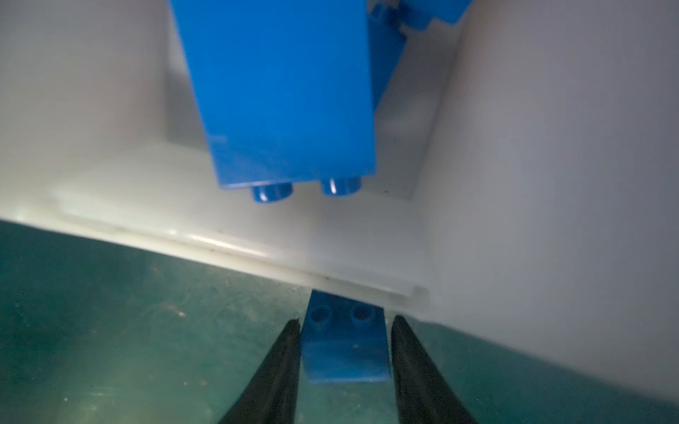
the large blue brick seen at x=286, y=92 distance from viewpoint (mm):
44
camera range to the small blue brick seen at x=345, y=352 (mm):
83
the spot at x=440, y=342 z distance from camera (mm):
123
